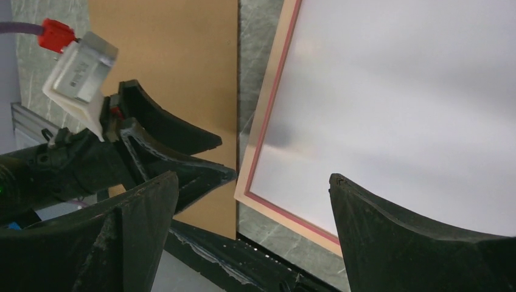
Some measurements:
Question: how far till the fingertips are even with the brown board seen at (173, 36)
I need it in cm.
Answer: Around 29.3 centimeters to go.

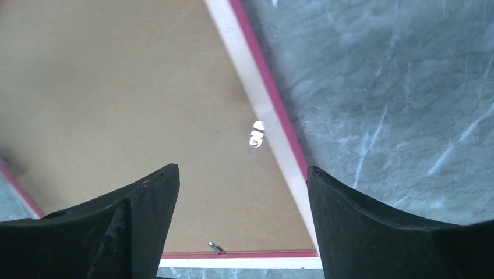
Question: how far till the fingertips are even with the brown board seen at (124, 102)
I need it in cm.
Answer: Around 9.3 centimeters to go.

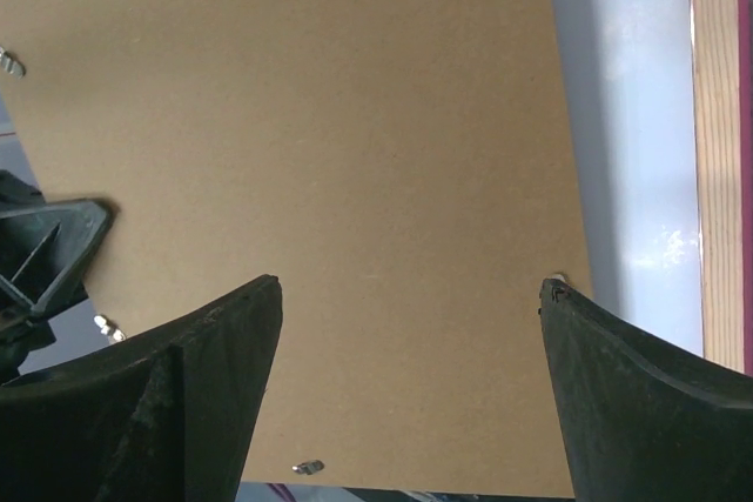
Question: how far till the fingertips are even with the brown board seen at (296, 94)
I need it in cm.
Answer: Around 12.0 centimeters to go.

